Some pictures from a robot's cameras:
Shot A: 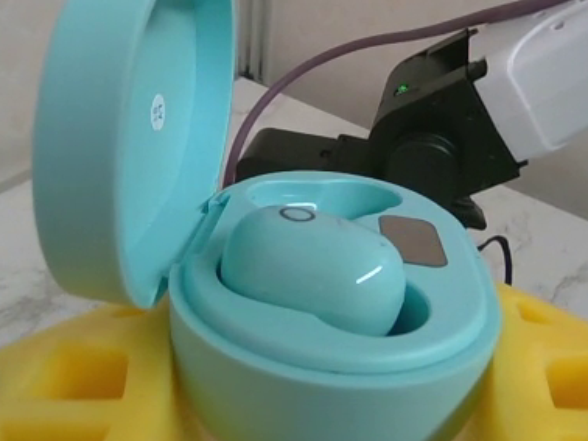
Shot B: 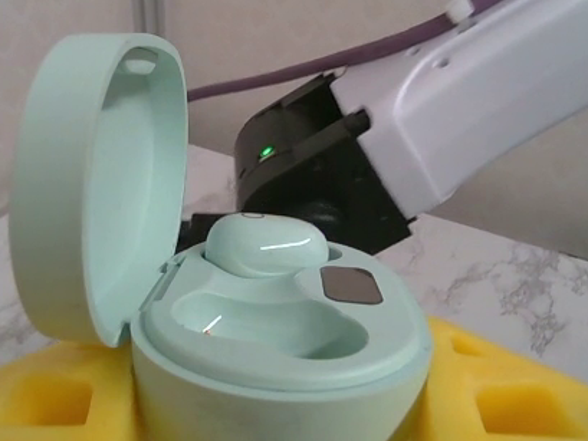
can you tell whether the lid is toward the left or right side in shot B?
Left.
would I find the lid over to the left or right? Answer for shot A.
Left.
